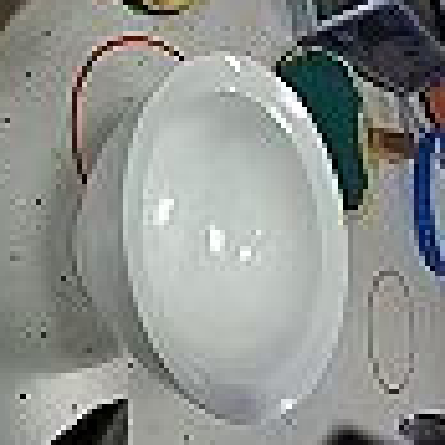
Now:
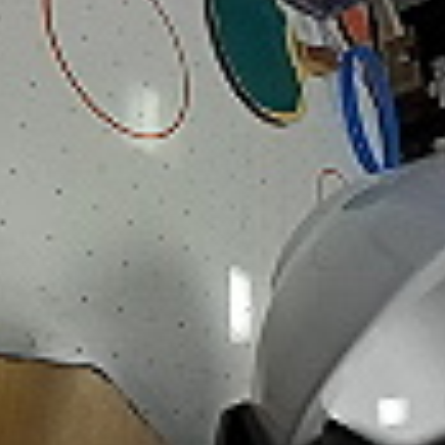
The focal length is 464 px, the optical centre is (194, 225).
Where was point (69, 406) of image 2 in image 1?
out of view
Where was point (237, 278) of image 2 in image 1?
hidden
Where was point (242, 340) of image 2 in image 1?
out of view
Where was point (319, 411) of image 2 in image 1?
on the gripper
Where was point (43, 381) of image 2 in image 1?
out of view
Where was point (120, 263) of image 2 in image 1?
hidden
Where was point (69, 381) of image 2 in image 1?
out of view
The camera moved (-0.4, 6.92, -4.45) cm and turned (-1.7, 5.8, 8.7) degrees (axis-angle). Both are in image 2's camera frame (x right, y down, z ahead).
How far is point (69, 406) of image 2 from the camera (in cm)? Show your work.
Same point in image 1: out of view, so can't triangulate
Depth by eye ≈ 20.1 cm
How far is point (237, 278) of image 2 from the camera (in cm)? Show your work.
Same point in image 1: hidden, so can't triangulate
Depth by eye ≈ 34.7 cm
